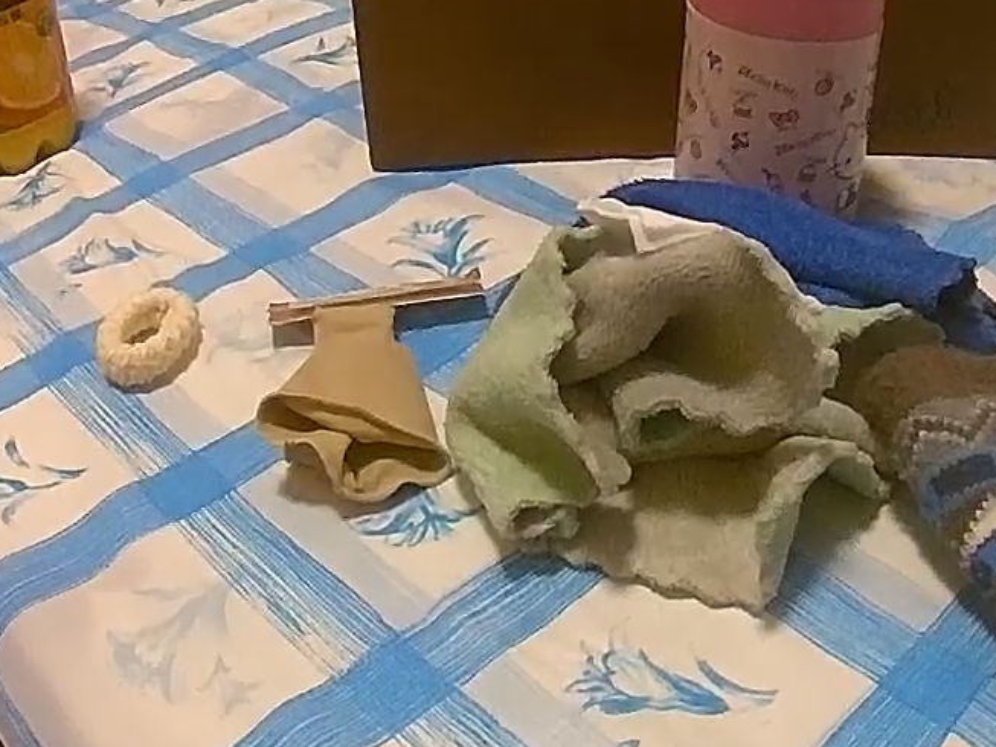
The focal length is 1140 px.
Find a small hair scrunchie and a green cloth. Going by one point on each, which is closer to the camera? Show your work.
Small hair scrunchie: pixel (154, 333), depth ≈ 44.6 cm
Green cloth: pixel (645, 421), depth ≈ 35.3 cm
Depths: 35.3 < 44.6
Closer: green cloth
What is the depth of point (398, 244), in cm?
49.8
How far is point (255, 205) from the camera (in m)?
0.527
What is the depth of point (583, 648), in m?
0.335
